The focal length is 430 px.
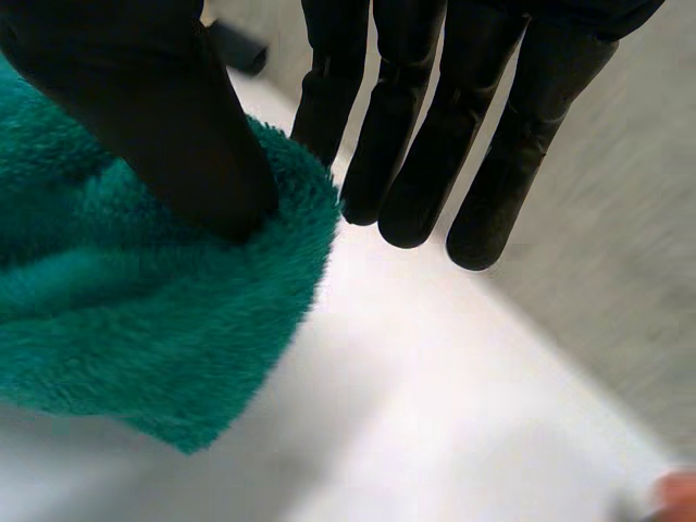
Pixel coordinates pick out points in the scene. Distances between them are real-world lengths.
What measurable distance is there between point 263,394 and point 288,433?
0.026 m

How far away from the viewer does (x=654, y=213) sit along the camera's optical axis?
54.7 centimetres

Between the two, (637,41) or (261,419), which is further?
(637,41)

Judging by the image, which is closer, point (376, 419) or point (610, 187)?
point (376, 419)

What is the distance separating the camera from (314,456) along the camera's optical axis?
22.9 centimetres

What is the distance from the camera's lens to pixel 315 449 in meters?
0.232

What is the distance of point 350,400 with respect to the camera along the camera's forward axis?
0.910 feet

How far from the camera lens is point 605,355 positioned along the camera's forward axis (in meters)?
0.595

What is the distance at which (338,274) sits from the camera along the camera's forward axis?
39.4 cm

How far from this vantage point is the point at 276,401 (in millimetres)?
242

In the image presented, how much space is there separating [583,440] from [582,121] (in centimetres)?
40.5

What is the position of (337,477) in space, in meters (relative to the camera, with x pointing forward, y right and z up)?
(0.227, -0.003, -0.117)

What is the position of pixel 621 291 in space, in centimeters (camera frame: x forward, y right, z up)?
(57.6, 37.6, -4.7)

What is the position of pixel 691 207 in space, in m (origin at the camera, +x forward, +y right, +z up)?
(0.527, 0.431, 0.062)

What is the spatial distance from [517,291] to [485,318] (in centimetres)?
14.1

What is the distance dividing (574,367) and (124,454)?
596mm

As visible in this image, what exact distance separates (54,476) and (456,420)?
0.859 feet

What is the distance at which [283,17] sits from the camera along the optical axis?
795 mm

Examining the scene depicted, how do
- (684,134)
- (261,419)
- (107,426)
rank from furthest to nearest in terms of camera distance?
(684,134) → (261,419) → (107,426)

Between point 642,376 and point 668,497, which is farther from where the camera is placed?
point 642,376

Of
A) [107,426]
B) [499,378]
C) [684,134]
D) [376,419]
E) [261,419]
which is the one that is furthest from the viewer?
[684,134]

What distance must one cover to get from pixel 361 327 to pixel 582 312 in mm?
411

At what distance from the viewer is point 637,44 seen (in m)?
0.534
